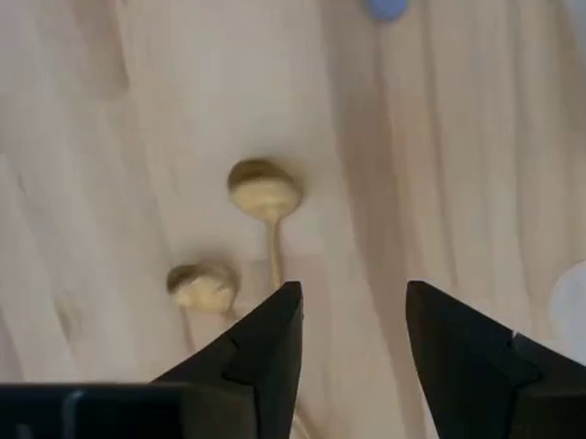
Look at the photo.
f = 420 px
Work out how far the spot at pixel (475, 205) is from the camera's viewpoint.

Depth: 8.4 inches.

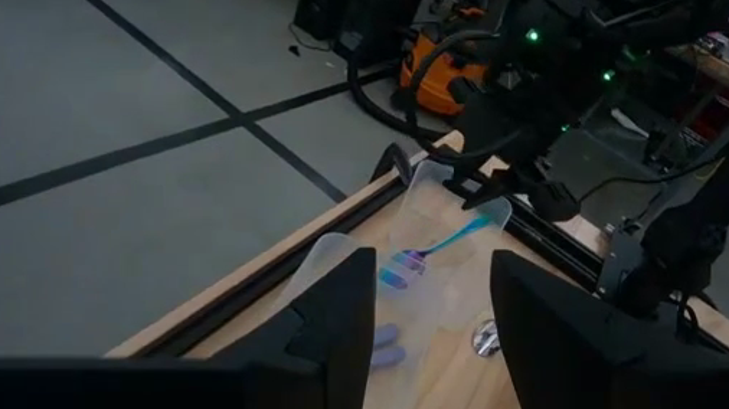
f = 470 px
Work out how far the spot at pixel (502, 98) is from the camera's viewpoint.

Depth: 15.7 inches.

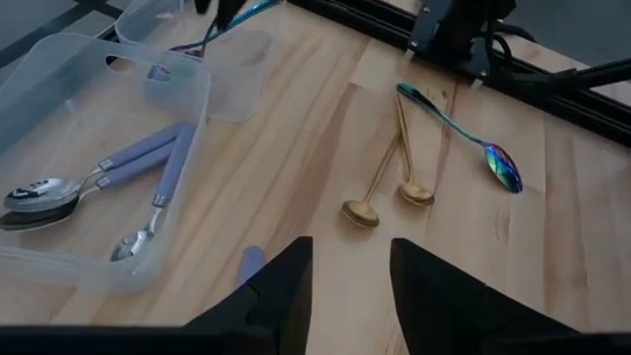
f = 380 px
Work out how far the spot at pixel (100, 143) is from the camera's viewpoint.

Depth: 14.2 inches.

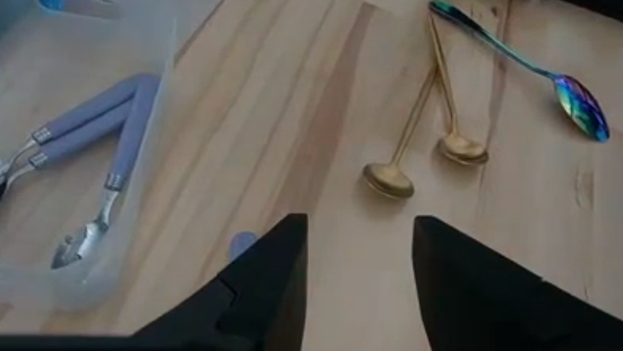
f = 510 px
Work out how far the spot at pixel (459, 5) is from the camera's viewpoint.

Depth: 19.8 inches.

